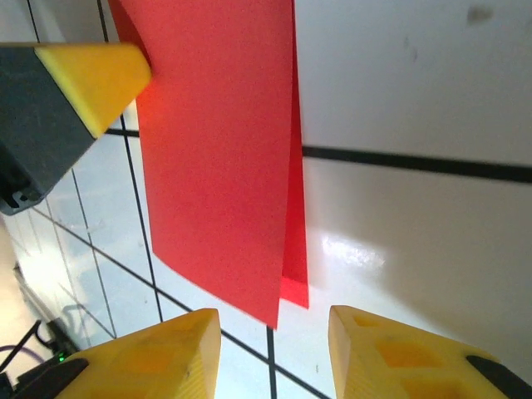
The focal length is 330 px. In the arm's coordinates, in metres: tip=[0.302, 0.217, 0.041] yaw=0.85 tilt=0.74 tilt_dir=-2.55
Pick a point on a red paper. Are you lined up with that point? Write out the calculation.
Red paper: pixel (219, 105)
Spot straight below the gripper: (327, 283)
Error right in the picture ≈ -0.046 m
Error up in the picture ≈ 0.060 m
Picture right, in the arm's axes = (cos(yaw), sin(yaw)) = (cos(0.85), sin(0.85)) = (0.660, 0.751)
Picture up, in the arm's axes = (-sin(yaw), cos(yaw)) = (-0.751, 0.660)
Move = error right * picture right + error up * picture up = -0.046 * (0.660, 0.751) + 0.060 * (-0.751, 0.660) = (-0.075, 0.005) m
Target = tip + move = (0.302, 0.217) + (-0.075, 0.005) = (0.227, 0.222) m
Length of the move = sqrt((-0.075)^2 + 0.005^2) = 0.075 m
Lined up (within 0.02 m)? 0.075 >= 0.02, so no
